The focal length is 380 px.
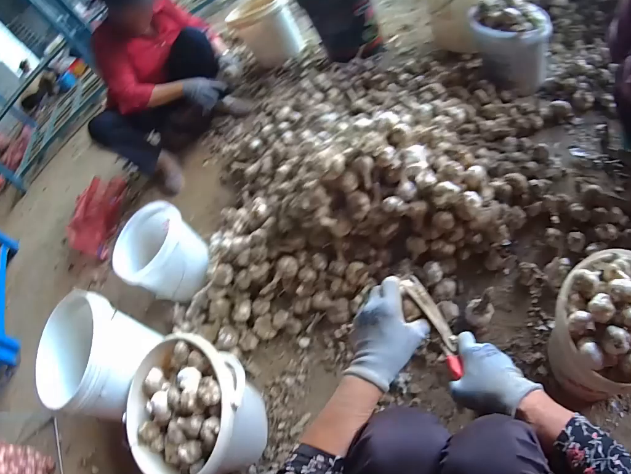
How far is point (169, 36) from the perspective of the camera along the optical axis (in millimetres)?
1273

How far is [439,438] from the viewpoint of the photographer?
342 millimetres

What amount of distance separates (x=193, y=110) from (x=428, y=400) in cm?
155.9

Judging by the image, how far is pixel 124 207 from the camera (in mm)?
1609

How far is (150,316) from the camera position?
46.86 inches

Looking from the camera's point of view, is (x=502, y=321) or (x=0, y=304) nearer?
(x=502, y=321)

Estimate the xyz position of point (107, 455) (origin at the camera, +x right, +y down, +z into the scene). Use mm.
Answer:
(-708, 713, 977)

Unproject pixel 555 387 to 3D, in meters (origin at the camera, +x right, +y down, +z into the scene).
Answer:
(0.502, 0.293, 0.625)

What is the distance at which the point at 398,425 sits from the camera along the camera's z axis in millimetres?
349

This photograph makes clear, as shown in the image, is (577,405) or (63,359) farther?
(63,359)

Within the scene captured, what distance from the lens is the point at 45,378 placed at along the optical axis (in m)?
0.745

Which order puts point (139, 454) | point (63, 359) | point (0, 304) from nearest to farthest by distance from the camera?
point (139, 454)
point (63, 359)
point (0, 304)

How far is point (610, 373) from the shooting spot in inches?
18.93

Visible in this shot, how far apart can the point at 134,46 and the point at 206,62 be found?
29.6 cm

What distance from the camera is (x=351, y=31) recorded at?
132.6 centimetres

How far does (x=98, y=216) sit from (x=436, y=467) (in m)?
1.872

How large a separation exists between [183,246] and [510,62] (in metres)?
1.131

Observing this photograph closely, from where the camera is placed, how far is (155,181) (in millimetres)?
1577

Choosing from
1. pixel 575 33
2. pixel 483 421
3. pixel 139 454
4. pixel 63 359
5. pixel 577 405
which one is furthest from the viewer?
pixel 575 33

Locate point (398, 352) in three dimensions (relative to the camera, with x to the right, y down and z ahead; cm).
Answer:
(9.9, 13.4, 42.5)

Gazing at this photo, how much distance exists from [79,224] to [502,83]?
1.940 m

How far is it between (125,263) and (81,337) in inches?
13.56

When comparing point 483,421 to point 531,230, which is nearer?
point 483,421
